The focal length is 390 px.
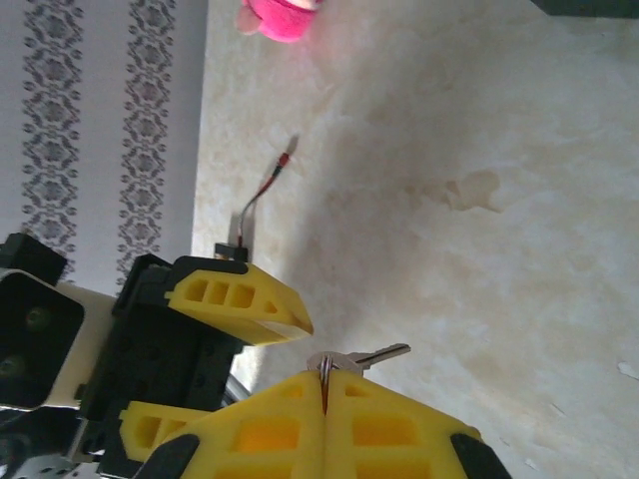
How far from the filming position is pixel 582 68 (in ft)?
0.683

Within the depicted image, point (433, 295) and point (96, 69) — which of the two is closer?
point (433, 295)

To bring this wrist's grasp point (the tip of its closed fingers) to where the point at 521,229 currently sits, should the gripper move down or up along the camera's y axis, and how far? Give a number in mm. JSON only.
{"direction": "up", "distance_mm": 44}

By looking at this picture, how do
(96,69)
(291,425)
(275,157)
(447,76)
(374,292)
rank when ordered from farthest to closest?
(96,69) > (275,157) > (374,292) > (447,76) > (291,425)

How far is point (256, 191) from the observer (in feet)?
1.625

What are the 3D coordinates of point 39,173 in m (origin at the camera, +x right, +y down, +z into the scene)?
(-0.423, -0.107, 0.586)

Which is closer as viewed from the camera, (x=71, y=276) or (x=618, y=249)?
(x=618, y=249)

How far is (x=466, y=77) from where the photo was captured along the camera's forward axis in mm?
263

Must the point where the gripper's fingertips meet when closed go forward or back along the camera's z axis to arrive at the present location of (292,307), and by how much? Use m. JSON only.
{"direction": "forward", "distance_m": 0.069}

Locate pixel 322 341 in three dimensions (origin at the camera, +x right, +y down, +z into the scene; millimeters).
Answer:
(3, 96, 386)

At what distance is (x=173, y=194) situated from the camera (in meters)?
0.707

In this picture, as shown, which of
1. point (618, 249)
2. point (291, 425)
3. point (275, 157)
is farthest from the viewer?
point (275, 157)

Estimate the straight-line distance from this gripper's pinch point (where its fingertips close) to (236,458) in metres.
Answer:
0.037

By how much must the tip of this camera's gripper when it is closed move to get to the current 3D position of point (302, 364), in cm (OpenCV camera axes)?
(-1.9, 9.2, 31.9)

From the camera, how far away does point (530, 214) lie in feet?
0.753

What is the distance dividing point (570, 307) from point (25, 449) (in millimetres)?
324

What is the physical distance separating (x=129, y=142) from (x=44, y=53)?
161 millimetres

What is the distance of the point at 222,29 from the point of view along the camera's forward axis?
58.4 centimetres

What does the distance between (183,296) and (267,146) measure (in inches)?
13.13

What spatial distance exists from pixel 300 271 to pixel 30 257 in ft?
0.939

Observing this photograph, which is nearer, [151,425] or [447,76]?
[151,425]

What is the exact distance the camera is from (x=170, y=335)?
19.2 centimetres

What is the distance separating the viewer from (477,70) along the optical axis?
0.841 ft

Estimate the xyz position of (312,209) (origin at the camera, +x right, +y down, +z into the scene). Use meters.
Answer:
(-0.008, -0.035, 0.400)

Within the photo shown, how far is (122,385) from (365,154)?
252mm

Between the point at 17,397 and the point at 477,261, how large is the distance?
245 millimetres

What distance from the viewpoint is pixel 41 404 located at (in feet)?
0.473
